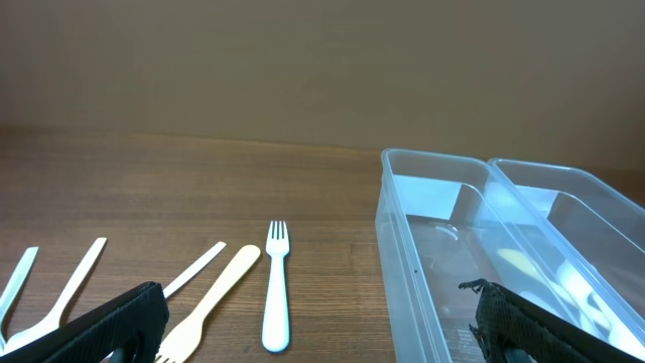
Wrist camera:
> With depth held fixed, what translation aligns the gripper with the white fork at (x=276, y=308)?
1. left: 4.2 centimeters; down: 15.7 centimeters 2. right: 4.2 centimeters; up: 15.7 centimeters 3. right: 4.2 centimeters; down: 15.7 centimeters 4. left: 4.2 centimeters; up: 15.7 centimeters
1. left: 4.2 centimeters; down: 15.7 centimeters
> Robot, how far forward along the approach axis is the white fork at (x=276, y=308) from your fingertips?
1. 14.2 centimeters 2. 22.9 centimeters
1. 14.2 centimeters
